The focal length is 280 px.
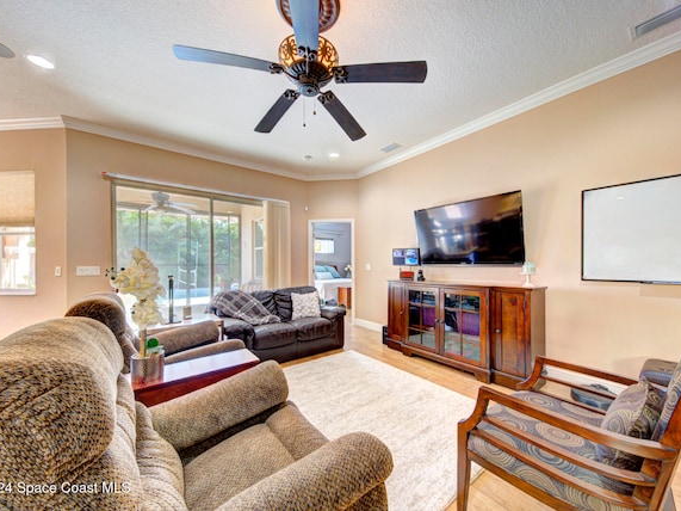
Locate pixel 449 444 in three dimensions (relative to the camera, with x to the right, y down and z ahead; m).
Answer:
(0.75, 1.30, 1.92)

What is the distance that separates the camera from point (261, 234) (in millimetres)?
5218

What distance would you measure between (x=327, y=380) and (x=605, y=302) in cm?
272

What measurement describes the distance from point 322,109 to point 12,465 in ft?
10.8

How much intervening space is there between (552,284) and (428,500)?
2.37m

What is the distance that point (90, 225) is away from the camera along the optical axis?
3.58m

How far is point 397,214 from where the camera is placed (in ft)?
15.2

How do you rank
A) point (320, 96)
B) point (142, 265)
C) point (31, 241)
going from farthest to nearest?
point (31, 241)
point (320, 96)
point (142, 265)

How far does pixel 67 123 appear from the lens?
343 cm

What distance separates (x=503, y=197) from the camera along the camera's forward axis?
305cm

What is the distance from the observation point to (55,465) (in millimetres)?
468

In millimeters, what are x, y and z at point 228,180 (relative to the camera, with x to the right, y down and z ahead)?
(-1825, -1219, 4696)

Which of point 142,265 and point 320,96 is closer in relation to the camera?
point 142,265

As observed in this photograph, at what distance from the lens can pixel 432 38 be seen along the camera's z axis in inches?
84.5

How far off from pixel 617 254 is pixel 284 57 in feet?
10.2

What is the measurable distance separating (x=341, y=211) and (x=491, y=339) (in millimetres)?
3517

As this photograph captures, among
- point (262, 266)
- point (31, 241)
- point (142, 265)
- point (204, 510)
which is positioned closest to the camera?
point (204, 510)

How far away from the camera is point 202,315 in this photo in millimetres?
4353

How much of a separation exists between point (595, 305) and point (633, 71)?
6.71 feet

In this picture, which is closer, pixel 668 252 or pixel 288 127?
pixel 668 252

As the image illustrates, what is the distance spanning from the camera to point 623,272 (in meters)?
2.36

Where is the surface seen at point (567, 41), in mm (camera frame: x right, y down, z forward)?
(1768, -1668, 2150)

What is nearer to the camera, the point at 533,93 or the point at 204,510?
the point at 204,510
